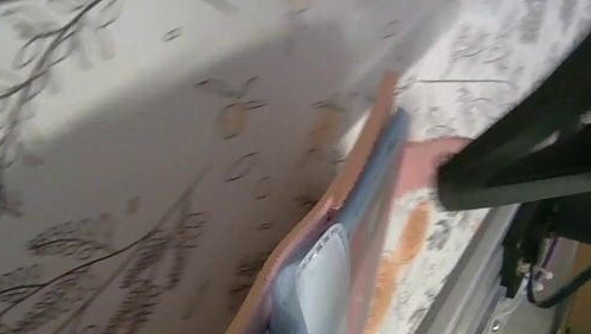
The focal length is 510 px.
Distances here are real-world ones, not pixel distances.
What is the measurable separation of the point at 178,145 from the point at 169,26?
0.078 feet

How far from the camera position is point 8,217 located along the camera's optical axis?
3.19 inches

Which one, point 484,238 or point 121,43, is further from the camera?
point 484,238

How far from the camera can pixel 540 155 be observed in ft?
0.515

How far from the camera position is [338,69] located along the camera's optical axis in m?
0.152

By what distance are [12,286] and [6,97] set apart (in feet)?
0.103

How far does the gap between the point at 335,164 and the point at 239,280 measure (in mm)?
50

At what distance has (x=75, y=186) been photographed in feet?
0.295

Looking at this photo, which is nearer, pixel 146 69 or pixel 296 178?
pixel 146 69

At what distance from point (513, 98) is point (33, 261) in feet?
0.985

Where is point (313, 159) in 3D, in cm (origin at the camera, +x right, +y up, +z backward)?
(0.5, 0.2, -15.1)

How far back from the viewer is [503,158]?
139mm

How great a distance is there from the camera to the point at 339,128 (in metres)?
0.159

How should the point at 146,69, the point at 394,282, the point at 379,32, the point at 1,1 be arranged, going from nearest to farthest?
the point at 1,1 < the point at 146,69 < the point at 379,32 < the point at 394,282

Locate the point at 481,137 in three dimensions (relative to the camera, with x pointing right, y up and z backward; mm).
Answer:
(50, 8, -140)

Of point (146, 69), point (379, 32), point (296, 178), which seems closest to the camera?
point (146, 69)

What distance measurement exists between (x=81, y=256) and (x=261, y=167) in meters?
0.052

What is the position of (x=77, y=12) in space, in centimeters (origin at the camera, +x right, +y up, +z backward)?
(-3.6, 2.5, -8.4)

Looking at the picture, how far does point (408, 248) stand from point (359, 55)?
0.340 ft

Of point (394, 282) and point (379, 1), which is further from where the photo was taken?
point (394, 282)

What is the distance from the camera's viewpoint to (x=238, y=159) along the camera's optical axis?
12.4cm

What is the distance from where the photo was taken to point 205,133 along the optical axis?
11.4cm

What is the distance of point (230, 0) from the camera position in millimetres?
112
